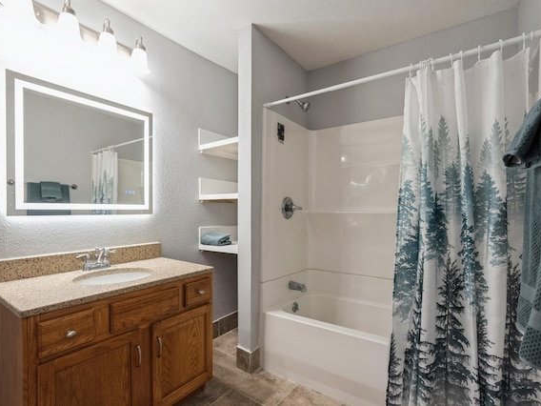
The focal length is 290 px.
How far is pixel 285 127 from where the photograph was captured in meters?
2.30

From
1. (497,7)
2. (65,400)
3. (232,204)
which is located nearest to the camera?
(65,400)

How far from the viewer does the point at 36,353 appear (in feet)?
3.44

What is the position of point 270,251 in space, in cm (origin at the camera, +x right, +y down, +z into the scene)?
(0, 36, 215)

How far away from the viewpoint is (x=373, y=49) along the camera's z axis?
7.86 ft

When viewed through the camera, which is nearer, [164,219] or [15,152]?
[15,152]

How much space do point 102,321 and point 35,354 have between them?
0.24 m

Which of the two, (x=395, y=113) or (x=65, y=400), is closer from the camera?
(x=65, y=400)

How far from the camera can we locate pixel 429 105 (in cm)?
149

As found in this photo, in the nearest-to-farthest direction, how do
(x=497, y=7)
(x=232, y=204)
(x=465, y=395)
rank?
(x=465, y=395)
(x=497, y=7)
(x=232, y=204)

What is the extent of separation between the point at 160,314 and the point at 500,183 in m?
1.73

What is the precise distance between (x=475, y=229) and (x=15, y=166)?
2281mm

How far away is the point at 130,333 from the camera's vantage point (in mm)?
1347

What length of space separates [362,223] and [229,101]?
5.39ft

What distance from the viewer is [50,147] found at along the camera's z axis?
5.05 feet

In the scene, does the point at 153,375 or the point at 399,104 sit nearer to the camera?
the point at 153,375

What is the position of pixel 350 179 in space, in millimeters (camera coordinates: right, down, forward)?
(692, -201, 2485)

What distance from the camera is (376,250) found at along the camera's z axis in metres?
2.37

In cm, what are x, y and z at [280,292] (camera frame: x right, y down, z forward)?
(8, 70, 224)

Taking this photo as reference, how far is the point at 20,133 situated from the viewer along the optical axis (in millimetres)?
1430

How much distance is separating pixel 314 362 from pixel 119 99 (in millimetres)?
2112

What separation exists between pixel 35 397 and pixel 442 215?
1.91 m

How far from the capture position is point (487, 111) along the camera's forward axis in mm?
1362
